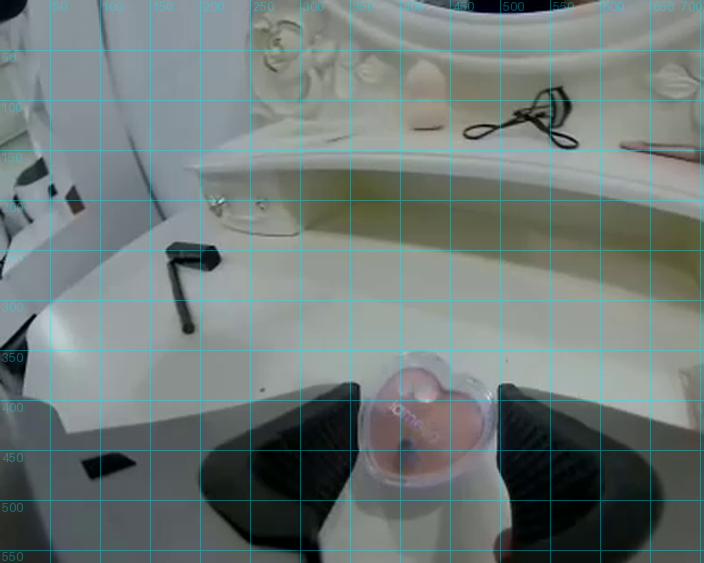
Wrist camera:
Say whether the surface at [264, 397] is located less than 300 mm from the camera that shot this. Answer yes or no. Yes.
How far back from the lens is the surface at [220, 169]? I'd say 270 mm.
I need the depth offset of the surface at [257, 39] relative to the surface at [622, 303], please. I'd say 152 mm.
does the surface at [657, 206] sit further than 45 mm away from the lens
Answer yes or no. Yes.
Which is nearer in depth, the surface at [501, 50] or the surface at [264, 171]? the surface at [501, 50]
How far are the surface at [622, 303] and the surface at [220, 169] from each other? Just about 373 mm.
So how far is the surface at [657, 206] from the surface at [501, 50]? My estimate is 173 mm.
